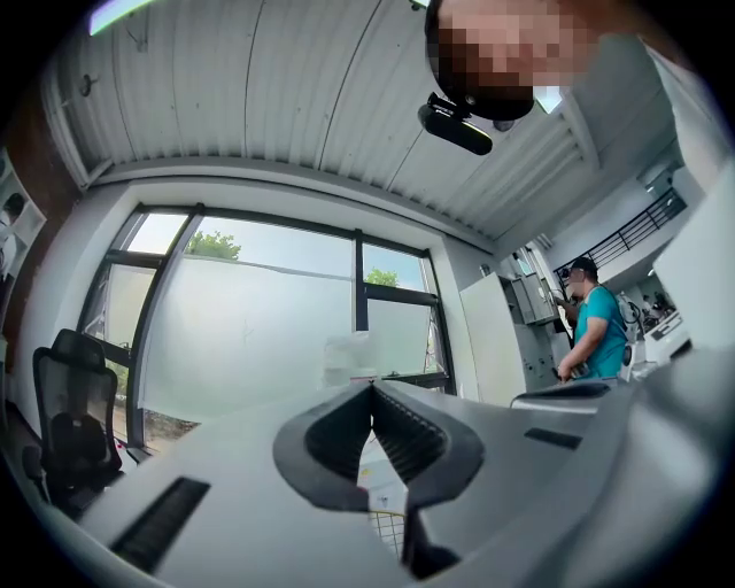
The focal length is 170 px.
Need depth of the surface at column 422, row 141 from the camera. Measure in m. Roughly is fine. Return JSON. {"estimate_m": 1.2}
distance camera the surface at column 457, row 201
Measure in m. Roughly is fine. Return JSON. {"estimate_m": 1.7}
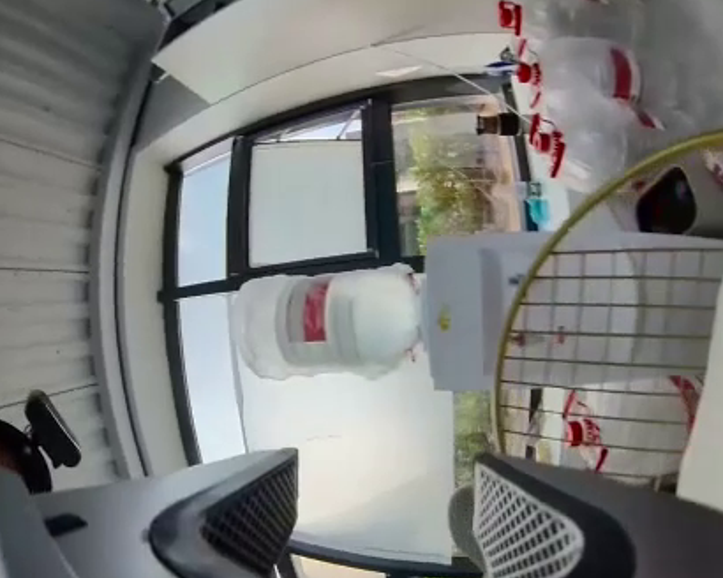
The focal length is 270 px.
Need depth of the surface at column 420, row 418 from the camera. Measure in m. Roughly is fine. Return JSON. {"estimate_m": 1.1}
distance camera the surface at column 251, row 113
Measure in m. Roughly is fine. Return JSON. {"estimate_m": 1.3}
